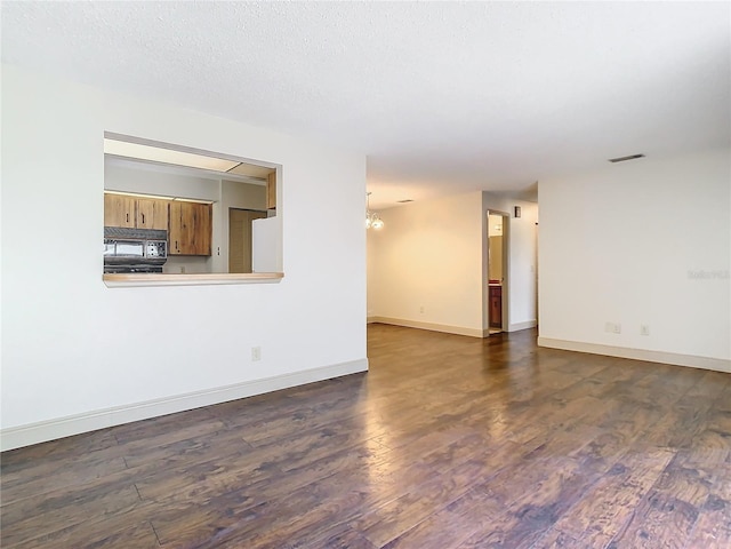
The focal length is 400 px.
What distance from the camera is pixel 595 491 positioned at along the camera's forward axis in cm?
195

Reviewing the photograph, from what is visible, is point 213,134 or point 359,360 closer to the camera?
point 213,134

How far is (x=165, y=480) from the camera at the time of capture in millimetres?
2082

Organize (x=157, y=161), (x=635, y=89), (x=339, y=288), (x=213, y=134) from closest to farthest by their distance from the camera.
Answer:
(x=635, y=89) < (x=213, y=134) < (x=339, y=288) < (x=157, y=161)

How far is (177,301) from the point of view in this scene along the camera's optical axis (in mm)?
3119

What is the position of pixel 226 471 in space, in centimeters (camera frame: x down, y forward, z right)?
(107, 217, -75)

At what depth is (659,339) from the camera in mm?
4691

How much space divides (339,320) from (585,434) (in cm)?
234

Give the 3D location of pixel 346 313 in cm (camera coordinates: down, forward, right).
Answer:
(41, 418, -20)

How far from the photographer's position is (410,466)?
2211 millimetres

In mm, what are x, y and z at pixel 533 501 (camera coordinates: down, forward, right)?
(1051, 1862, 781)

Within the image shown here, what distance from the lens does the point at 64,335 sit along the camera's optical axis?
2.63 m

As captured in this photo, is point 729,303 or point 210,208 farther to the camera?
point 210,208

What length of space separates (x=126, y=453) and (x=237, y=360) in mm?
1132

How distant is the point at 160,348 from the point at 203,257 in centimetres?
358

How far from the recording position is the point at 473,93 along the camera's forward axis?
9.23 feet

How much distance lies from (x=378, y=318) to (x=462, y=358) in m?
3.54

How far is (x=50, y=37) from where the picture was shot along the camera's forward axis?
84.2 inches

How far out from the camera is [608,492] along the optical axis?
1.94 m

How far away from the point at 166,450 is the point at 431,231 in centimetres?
566

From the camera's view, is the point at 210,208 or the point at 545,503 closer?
the point at 545,503

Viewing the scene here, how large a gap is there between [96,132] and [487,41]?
8.50 feet

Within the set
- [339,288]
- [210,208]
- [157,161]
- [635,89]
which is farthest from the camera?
[210,208]
